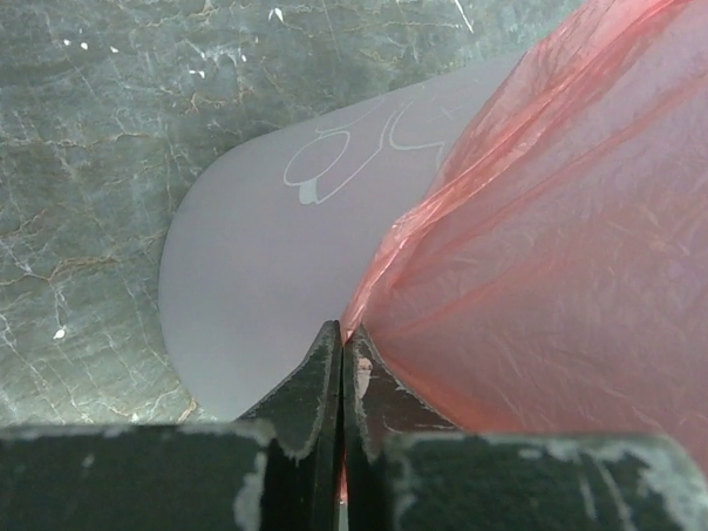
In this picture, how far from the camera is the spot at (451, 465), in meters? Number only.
0.031
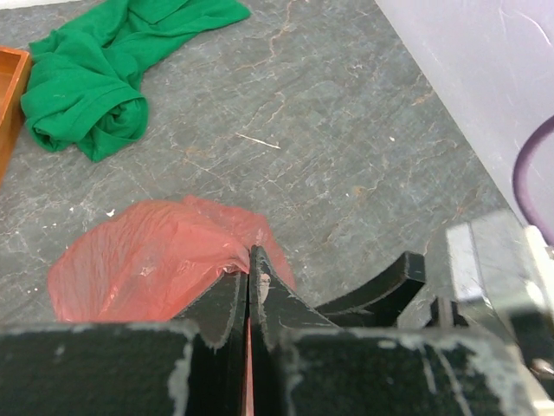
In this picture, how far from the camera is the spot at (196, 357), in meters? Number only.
0.037
